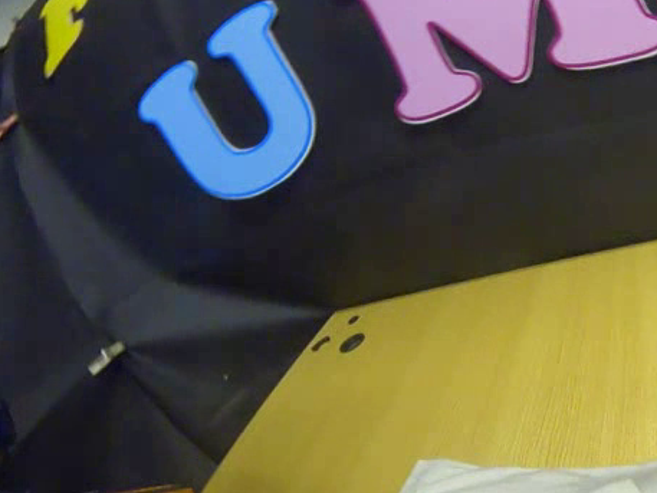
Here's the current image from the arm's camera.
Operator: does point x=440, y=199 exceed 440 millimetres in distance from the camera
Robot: yes
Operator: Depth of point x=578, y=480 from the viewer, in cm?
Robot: 29.6 centimetres
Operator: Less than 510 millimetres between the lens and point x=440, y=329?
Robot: no
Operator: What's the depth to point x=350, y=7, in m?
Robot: 0.532 metres
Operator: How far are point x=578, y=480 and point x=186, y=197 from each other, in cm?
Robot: 81.5 centimetres
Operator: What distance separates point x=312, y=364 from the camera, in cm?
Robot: 92.6 centimetres
